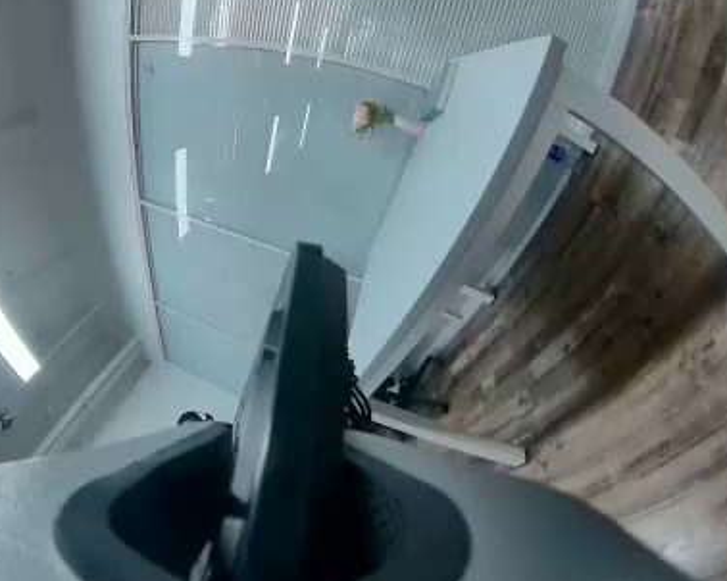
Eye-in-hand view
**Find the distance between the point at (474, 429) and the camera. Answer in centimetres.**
141.4 centimetres.

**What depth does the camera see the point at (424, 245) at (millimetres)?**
696 millimetres.

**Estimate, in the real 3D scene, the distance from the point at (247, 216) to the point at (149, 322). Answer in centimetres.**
201.9 centimetres.

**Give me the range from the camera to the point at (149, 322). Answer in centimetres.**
257.5 centimetres.

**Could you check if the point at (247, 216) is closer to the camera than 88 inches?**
Yes.

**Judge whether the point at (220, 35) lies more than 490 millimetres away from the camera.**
Yes.

